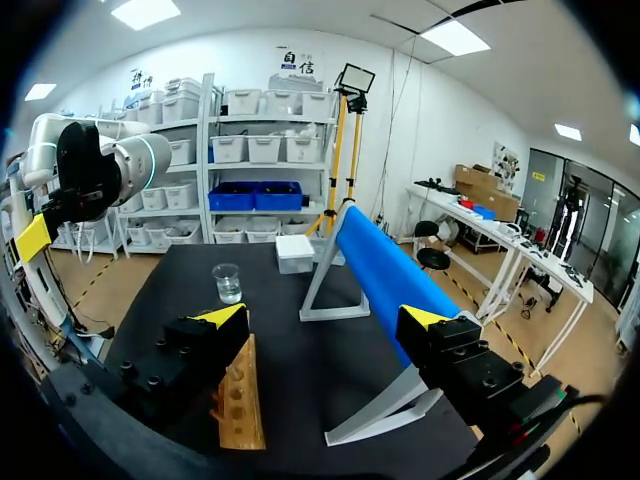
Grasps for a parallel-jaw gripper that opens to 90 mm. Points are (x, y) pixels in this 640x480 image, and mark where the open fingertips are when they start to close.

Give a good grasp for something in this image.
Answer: [[210, 283], [244, 277]]

